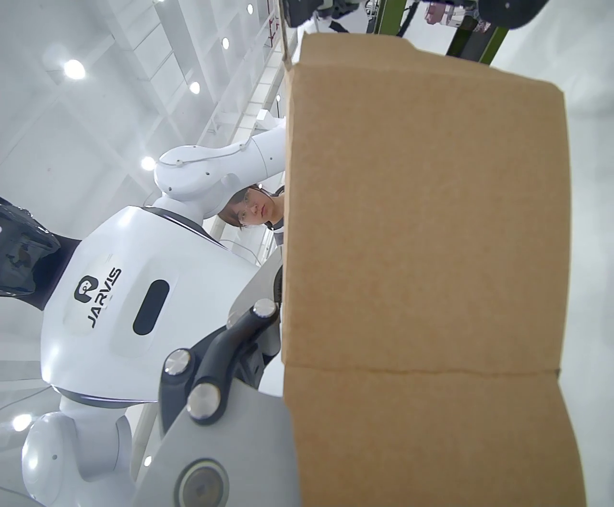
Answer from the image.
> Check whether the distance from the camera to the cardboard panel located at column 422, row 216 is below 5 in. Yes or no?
Yes
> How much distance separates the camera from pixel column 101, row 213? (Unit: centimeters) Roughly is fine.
356 cm
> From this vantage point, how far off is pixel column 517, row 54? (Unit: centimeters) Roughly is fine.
29 cm
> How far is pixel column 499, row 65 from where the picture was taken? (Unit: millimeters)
327 mm
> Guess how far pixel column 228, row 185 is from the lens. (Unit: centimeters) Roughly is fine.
45 cm
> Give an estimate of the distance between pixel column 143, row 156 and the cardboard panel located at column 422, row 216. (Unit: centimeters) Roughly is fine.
502 cm
